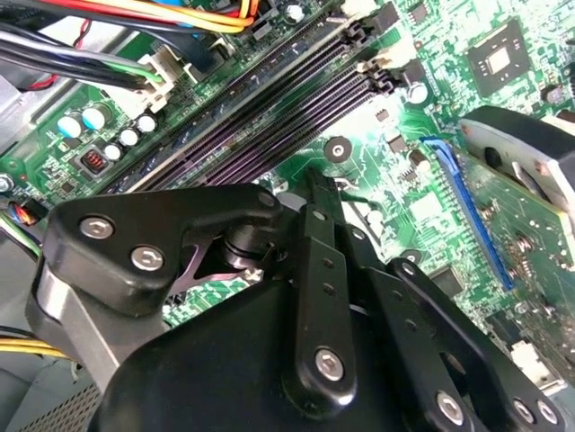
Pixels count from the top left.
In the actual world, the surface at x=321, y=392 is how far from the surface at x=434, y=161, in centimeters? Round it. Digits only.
13

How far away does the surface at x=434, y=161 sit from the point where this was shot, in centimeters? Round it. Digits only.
16

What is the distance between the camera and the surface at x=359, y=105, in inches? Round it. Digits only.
6

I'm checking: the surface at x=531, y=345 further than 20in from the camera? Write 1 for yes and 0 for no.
0

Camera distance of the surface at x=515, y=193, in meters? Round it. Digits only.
0.11

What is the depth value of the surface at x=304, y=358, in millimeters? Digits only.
64

